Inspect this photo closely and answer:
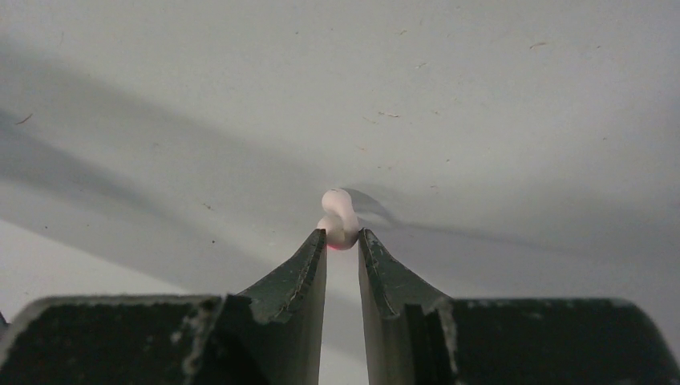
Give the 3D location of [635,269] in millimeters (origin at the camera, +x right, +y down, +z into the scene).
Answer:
(130, 33, 152)

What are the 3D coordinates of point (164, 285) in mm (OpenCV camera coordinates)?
(-124, 64, 238)

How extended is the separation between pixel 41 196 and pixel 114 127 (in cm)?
9.2

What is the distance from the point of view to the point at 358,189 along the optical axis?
0.15 meters

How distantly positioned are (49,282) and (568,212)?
0.36 metres

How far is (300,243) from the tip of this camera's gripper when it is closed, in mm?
41

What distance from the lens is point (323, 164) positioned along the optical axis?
0.15m

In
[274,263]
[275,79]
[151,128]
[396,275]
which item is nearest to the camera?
[396,275]

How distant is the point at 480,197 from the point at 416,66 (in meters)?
0.06

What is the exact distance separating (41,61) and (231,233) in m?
0.11

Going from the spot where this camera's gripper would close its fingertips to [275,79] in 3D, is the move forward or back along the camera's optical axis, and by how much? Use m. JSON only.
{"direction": "back", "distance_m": 0.021}

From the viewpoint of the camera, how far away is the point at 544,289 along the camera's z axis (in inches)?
6.70

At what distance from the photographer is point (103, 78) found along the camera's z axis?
0.467 feet

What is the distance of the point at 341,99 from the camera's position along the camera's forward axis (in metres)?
0.13

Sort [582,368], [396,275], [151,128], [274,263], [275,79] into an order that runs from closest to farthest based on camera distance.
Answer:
[582,368], [396,275], [275,79], [151,128], [274,263]

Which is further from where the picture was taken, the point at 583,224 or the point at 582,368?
the point at 583,224

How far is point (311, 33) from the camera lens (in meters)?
0.12

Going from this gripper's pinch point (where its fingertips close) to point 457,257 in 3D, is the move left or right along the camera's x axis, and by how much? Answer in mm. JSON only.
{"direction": "right", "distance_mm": 56}

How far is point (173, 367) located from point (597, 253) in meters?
0.17

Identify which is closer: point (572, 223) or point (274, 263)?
point (572, 223)

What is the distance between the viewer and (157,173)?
0.17 meters

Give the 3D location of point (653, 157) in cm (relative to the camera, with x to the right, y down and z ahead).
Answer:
(10.9, -1.3, 11.9)

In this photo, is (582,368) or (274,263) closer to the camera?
(582,368)

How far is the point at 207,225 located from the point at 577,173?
0.575 feet

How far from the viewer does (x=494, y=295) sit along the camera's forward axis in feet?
0.59

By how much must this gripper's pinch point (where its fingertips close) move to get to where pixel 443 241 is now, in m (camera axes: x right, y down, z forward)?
(0.048, 0.005, 0.013)

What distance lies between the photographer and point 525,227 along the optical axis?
149 millimetres
